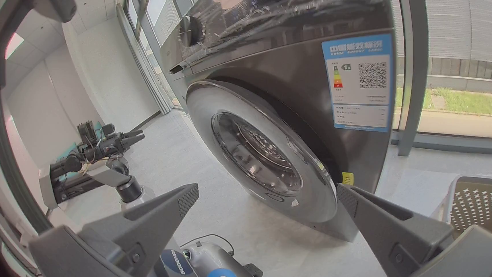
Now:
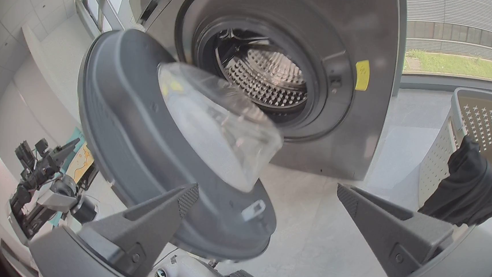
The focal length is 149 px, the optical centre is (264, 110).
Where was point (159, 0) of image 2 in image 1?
[183, 67]
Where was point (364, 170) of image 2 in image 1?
[354, 234]
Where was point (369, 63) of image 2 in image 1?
[353, 175]
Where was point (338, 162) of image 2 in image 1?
[329, 225]
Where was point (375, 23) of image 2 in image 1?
[363, 151]
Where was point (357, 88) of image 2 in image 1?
[343, 186]
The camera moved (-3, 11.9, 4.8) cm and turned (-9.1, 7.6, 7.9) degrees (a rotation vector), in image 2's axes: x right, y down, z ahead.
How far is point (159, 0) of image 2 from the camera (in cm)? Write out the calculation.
Same point in image 1: (183, 67)
Lens distortion: too large to triangulate
Depth by eye ≈ 24.1 cm
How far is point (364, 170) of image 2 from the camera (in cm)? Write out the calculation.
Same point in image 1: (354, 234)
Lens distortion: too large to triangulate
Depth by eye ≈ 40.1 cm
